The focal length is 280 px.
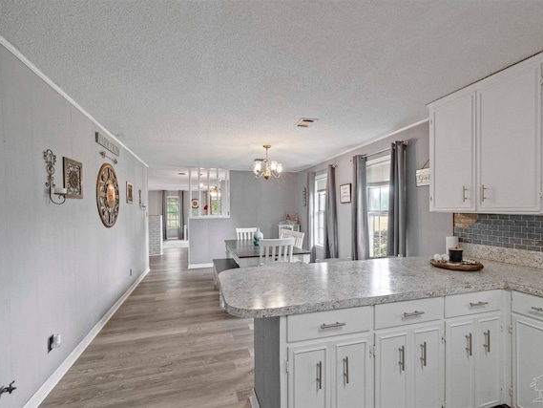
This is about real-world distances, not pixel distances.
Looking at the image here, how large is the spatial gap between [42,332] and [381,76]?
3157 millimetres

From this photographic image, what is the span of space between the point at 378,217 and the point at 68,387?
3984 millimetres

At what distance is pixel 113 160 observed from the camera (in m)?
3.79

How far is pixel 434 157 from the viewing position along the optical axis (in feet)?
8.19

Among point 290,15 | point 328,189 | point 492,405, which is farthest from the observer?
point 328,189

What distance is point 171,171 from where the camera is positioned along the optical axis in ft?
24.3

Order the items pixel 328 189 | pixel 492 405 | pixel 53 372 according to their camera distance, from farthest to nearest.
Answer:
pixel 328 189
pixel 53 372
pixel 492 405

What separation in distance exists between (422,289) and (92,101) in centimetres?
310

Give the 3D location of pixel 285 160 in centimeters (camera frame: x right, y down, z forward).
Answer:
(30, -89, 558)

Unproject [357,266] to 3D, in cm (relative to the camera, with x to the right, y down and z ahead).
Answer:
(70, 50, 223)

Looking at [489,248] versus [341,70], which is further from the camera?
[489,248]

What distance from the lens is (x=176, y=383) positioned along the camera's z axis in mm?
2241

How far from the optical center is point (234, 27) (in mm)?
1516

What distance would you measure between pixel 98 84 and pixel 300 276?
218cm

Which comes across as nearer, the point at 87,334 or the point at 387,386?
the point at 387,386

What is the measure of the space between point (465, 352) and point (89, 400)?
102 inches

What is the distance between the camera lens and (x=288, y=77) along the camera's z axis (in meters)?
2.10

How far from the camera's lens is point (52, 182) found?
223 cm

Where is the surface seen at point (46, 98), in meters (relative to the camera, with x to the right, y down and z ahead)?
(-1.73, -0.81, 2.18)

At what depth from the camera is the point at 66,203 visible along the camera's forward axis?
97.1 inches

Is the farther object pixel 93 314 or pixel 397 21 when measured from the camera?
pixel 93 314

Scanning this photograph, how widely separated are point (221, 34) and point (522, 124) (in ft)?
6.70

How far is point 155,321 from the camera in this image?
11.4 feet
